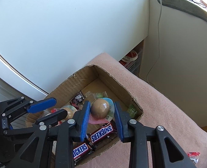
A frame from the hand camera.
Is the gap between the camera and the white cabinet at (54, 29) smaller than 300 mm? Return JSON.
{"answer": true}
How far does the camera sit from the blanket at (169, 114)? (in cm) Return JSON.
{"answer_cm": 17.7}
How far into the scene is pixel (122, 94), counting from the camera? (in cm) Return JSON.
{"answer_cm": 19.9}
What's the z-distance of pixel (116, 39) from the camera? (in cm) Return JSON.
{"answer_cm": 34.1}
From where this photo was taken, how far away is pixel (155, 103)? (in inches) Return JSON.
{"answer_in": 7.9}
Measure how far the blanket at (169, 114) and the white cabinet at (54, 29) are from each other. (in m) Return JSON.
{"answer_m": 0.339}
